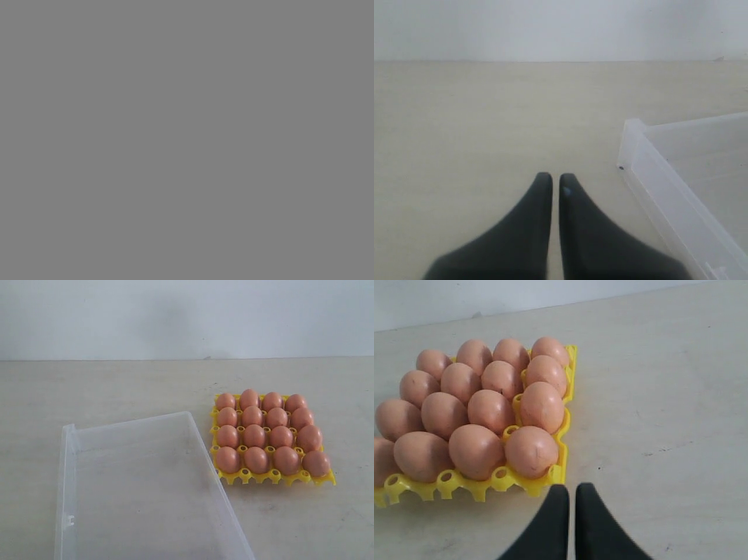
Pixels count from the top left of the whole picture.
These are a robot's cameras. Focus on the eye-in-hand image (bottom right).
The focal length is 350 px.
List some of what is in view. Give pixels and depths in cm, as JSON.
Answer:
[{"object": "brown eggs", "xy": [532, 451], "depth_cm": 28.4}, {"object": "yellow tray", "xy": [537, 484], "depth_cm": 29.2}]

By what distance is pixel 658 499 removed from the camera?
0.296 m

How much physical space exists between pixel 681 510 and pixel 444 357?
30.1 centimetres

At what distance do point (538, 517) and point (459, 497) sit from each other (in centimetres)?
26.3

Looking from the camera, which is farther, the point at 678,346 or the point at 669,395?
the point at 678,346

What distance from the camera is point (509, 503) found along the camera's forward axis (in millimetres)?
322

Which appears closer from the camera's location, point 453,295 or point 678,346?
point 678,346

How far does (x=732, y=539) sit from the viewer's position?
261mm

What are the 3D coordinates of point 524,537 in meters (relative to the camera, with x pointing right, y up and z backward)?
(-0.009, -0.028, -0.085)

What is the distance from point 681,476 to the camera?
12.21 inches

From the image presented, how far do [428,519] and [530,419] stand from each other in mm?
128

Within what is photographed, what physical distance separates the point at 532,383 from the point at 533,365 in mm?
39

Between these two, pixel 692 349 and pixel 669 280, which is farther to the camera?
pixel 669 280

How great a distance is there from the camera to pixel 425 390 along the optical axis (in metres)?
0.372

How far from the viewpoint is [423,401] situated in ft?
1.117

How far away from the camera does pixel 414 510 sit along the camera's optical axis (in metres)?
0.335

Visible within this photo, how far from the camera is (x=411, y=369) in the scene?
1.738 feet

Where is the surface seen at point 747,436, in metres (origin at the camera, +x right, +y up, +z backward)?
(0.180, -0.015, -0.333)
